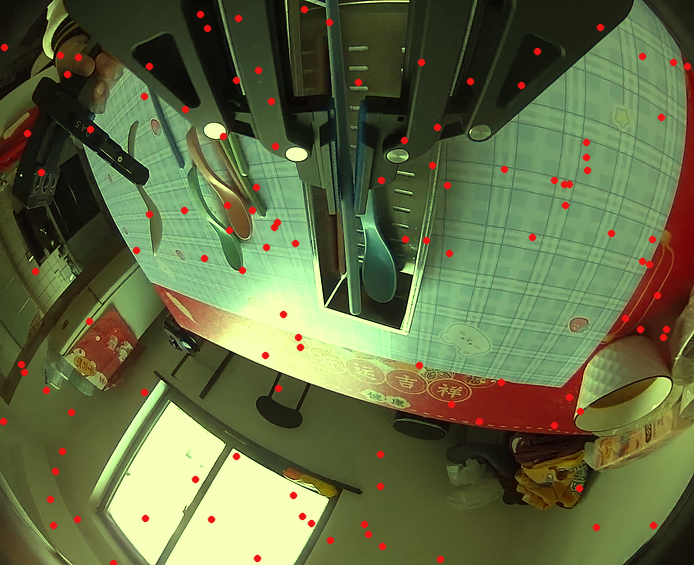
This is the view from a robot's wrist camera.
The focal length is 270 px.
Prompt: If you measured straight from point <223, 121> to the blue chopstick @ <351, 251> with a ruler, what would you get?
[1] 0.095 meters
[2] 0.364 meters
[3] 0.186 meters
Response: 1

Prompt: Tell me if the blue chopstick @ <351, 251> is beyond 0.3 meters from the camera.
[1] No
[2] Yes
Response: 1

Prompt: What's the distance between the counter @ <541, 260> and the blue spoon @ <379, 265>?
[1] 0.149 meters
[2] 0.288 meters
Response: 1

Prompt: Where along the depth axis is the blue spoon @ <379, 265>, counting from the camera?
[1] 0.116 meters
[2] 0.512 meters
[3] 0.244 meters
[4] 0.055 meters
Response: 3

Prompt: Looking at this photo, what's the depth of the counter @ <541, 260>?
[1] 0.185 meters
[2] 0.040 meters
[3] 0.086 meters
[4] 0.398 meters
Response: 1

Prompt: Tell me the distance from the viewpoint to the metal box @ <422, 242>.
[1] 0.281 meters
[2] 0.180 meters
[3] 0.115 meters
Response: 2

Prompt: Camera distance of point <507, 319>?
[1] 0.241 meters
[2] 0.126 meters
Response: 1

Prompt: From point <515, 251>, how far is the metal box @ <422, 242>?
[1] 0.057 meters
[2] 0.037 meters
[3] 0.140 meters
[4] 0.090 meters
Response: 4

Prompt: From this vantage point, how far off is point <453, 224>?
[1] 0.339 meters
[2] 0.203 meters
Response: 2

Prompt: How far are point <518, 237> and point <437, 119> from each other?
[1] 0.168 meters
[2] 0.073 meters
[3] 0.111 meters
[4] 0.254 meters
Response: 1

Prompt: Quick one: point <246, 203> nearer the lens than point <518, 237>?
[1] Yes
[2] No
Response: 2

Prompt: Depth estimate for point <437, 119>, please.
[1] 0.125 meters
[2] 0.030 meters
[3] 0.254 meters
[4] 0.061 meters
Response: 4

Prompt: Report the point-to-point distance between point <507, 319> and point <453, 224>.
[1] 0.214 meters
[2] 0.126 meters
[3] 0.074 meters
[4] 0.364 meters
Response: 2

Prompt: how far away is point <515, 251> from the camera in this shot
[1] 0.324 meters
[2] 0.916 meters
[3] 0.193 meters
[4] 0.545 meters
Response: 3

